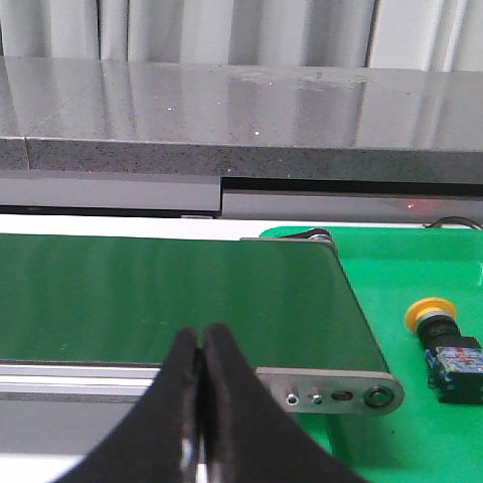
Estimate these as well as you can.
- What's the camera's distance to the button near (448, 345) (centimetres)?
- 34.7 cm
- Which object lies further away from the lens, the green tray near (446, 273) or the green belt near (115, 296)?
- The green tray
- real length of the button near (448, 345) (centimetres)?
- 8.2 cm
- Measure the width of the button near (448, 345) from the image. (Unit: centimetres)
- 3.8 cm
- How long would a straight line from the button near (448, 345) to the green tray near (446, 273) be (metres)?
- 0.172 m
